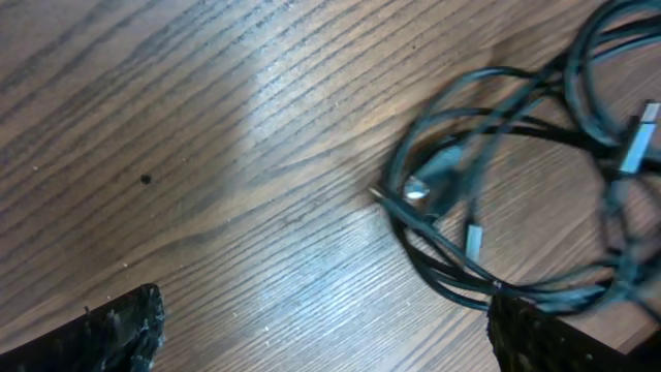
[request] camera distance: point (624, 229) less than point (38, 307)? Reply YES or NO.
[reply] NO.
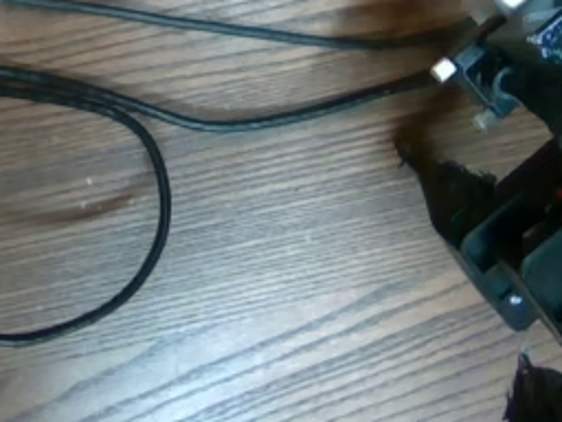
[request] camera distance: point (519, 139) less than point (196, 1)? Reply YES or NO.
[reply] NO.
